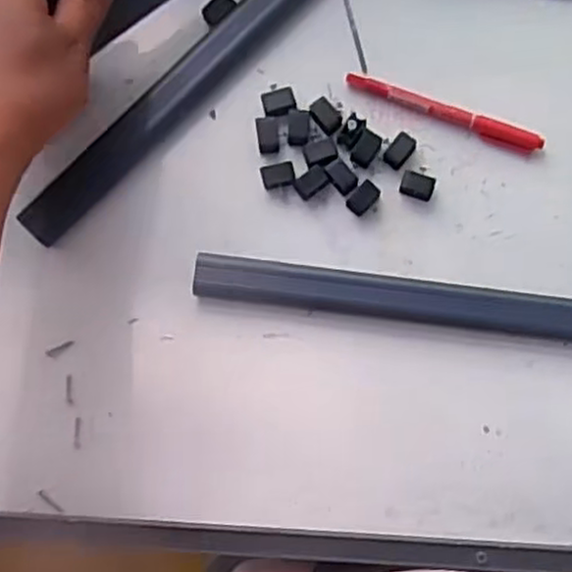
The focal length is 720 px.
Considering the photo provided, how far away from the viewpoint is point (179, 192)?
0.496 m

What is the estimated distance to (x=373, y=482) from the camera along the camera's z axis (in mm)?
473

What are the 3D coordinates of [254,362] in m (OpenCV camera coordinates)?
(-0.020, 0.052, 0.490)

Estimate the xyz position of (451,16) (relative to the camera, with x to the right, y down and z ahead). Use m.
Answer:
(0.116, -0.186, 0.501)

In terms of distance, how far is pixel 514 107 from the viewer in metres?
0.491

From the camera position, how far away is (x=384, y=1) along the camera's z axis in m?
0.503

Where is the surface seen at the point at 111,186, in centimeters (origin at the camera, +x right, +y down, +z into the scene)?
(-11.4, -6.5, 49.8)

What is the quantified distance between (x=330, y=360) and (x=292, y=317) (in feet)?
0.126

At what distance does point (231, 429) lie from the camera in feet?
1.610

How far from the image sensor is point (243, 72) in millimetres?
502

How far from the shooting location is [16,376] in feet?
1.607

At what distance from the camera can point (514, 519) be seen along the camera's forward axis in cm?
45.5

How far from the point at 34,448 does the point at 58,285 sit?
0.108 metres

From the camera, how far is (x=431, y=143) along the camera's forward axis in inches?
19.27

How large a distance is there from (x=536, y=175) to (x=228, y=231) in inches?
8.36

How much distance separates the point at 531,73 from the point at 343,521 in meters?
0.331

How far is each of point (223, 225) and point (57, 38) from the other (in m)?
0.145

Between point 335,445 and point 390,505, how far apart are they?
0.177ft
